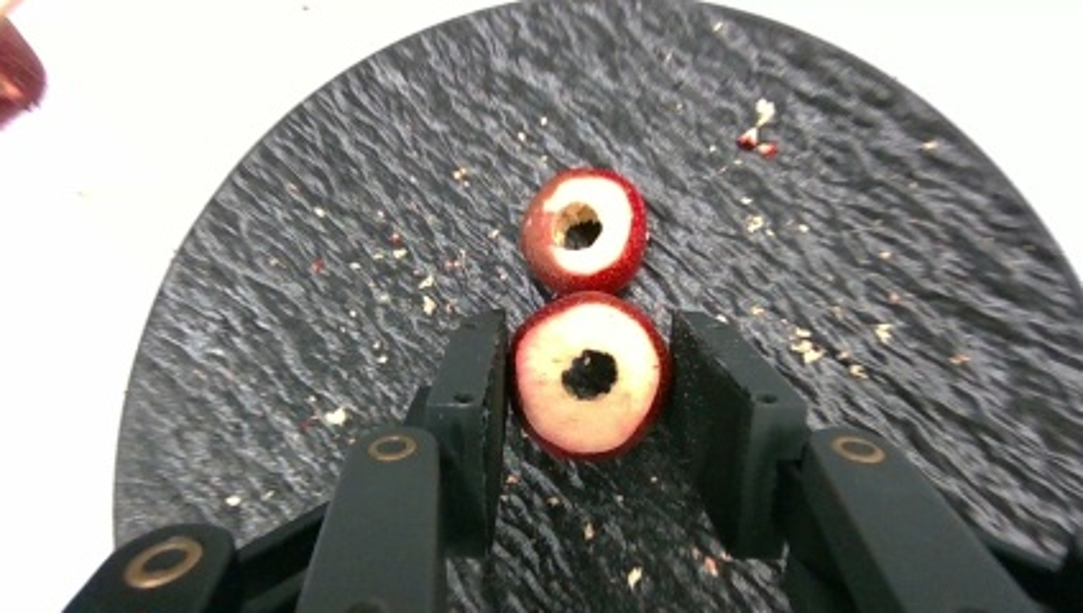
how far between the plate at (x=318, y=231) and the cored red fruit at (x=563, y=366)
Answer in cm. Number only.

8.2

How wide does the hand have to open to take the cored red fruit? Answer in cm. Number only.

2.6

